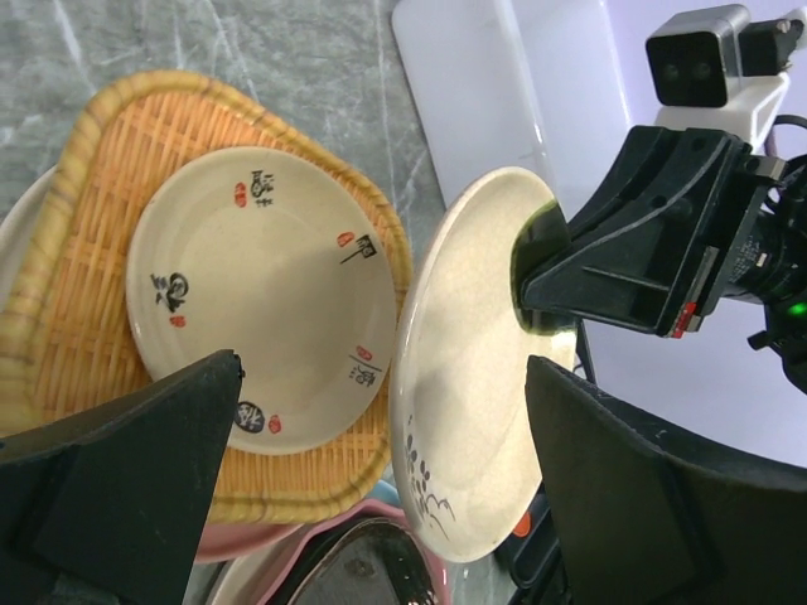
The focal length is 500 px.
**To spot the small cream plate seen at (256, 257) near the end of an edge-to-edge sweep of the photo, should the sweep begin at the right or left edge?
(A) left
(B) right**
(B) right

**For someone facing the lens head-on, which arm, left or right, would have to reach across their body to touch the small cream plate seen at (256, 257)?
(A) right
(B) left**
(B) left

